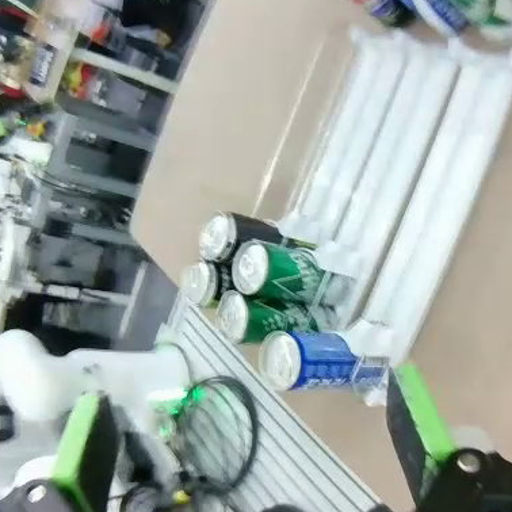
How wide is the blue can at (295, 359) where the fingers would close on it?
4.9 centimeters.

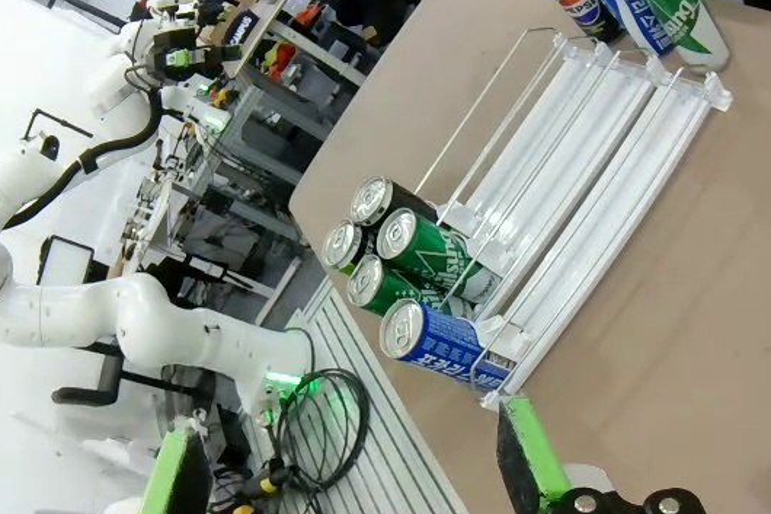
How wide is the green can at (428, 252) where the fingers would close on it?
5.3 centimeters.

